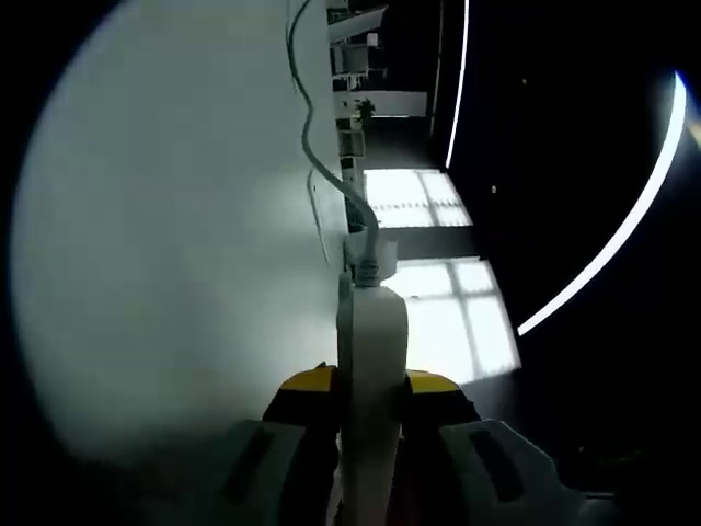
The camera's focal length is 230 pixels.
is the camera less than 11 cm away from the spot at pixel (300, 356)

No.

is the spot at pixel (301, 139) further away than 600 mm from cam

No.

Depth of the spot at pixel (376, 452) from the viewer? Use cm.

Approximately 8.5 cm.

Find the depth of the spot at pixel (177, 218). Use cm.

Approximately 7.3 cm.

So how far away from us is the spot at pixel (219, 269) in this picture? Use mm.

Approximately 108 mm.

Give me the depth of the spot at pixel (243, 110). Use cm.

Approximately 11.9 cm.

